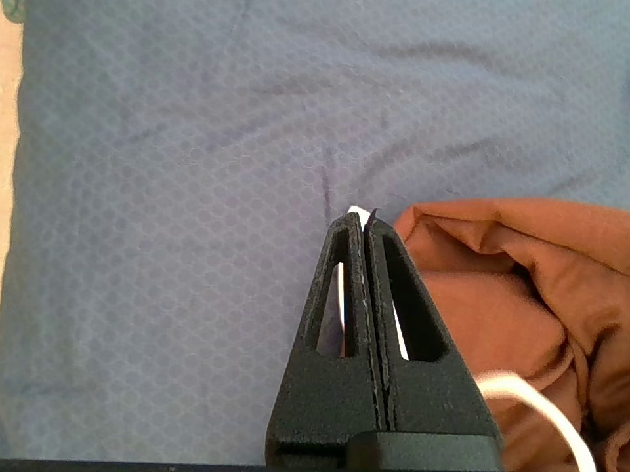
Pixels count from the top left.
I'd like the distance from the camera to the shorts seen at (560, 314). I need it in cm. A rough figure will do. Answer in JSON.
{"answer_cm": 21}
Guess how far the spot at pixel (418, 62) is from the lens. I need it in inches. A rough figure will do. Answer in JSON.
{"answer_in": 9}
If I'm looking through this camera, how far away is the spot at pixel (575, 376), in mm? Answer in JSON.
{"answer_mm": 217}
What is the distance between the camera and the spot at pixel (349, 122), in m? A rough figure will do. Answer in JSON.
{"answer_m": 0.22}
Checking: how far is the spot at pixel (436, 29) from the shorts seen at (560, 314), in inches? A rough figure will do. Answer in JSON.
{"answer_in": 7}
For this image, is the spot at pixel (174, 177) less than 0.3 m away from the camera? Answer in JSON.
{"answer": true}
